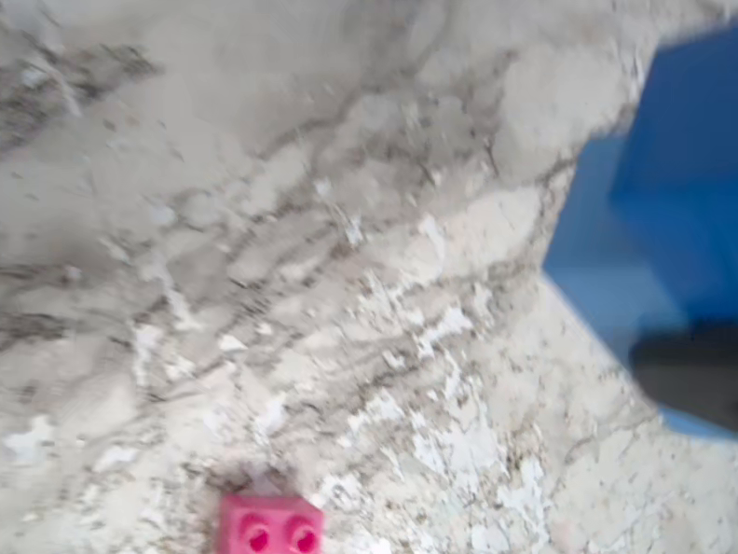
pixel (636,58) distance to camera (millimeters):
315
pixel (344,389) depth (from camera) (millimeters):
238
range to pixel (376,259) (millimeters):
248
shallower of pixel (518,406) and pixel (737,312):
pixel (737,312)
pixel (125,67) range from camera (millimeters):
208
